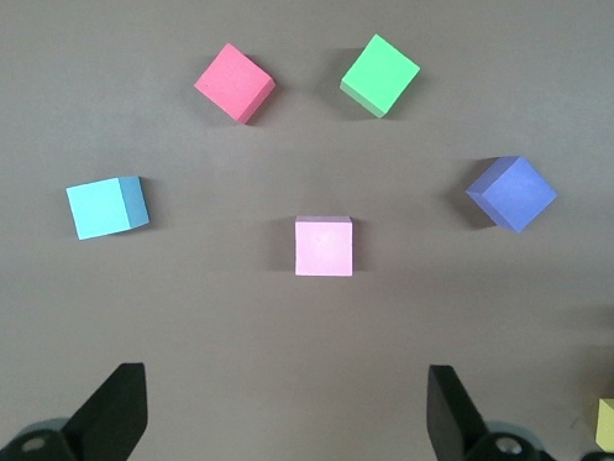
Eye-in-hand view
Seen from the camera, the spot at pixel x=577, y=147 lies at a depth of 56 cm.
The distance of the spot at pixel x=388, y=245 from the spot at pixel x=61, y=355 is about 44 cm.
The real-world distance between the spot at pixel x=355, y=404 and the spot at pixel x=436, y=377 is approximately 51 cm.
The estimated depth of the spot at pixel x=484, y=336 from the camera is 60 cm.
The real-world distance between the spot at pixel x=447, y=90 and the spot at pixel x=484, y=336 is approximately 31 cm.
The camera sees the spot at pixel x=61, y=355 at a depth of 62 cm.
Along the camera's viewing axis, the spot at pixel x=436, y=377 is 14 cm out.
